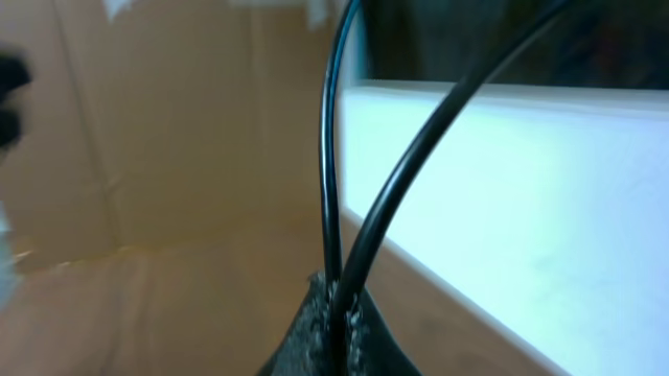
In this picture, how far from the camera is the surface at (x=356, y=292), in inches? -> 3.3
What distance is there between the surface at (x=356, y=292) and the surface at (x=231, y=303), in inches? -> 25.2
In this picture, how far from the camera is the surface at (x=666, y=90), in inches? -> 15.4
How far back from the lens is the surface at (x=231, y=303), in inches? -> 25.9
Distance of the surface at (x=599, y=191) relative to the surface at (x=666, y=90), in inches? -> 5.5
Straight-line distance, the surface at (x=198, y=118) to the surface at (x=128, y=18), in inches? -> 9.7
